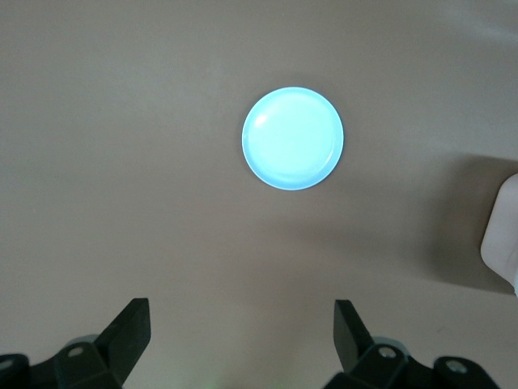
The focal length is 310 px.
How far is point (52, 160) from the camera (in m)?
0.628
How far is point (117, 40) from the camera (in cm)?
57.8
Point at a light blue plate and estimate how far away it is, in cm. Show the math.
Position in the image: (293, 137)
Edges: (292, 87), (292, 190)
Size in pixels = 190 - 87 = 103 px
Actual size ≈ 18.8 cm
Depth = focal length × actual size / size in pixels = 310 × 18.8 / 103 = 56.6 cm
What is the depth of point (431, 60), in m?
0.556
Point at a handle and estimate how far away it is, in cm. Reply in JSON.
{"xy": [505, 234], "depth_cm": 53.7}
